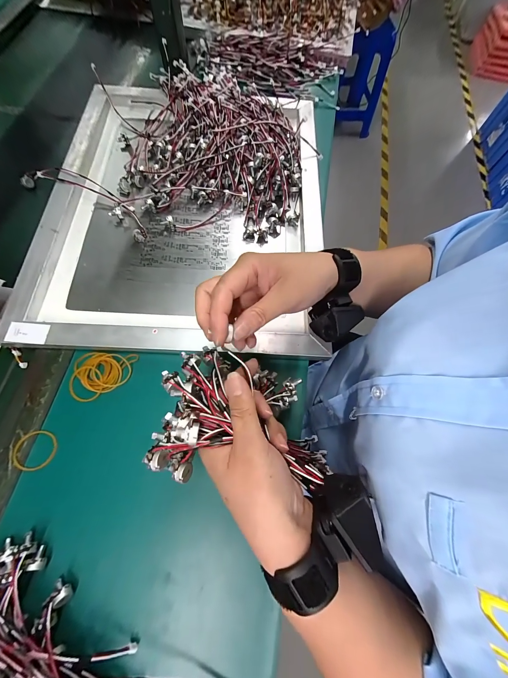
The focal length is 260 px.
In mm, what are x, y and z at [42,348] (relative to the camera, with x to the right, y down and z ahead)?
(-270, 12, 327)

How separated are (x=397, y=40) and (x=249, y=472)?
6.747ft

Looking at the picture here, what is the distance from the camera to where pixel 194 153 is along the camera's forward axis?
1.390ft

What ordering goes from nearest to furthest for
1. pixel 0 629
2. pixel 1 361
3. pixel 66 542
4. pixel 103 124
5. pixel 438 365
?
pixel 438 365 → pixel 0 629 → pixel 66 542 → pixel 1 361 → pixel 103 124

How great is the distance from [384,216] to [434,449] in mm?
1621

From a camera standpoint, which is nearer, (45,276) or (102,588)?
(102,588)

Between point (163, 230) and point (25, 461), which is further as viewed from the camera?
point (163, 230)

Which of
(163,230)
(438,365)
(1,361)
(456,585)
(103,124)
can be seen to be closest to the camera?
(456,585)

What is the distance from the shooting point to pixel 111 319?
13.26 inches

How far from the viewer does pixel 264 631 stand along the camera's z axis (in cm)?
25.4

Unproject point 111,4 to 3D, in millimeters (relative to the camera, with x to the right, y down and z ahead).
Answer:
(-322, -754, 578)

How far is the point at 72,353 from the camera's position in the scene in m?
0.331

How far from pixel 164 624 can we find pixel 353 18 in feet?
3.727

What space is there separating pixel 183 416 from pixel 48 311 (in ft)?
0.914

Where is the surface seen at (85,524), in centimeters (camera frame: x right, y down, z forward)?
(-17.8, 19.6, 27.0)

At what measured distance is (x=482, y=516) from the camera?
131 mm

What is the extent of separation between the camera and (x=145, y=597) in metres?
0.253

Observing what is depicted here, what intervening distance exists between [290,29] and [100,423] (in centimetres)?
85.5

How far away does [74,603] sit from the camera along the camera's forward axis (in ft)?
0.816

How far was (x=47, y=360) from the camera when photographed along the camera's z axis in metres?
0.327

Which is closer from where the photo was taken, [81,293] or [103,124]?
[81,293]

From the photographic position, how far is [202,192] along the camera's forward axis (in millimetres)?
407

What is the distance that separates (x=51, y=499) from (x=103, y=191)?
42.5 centimetres
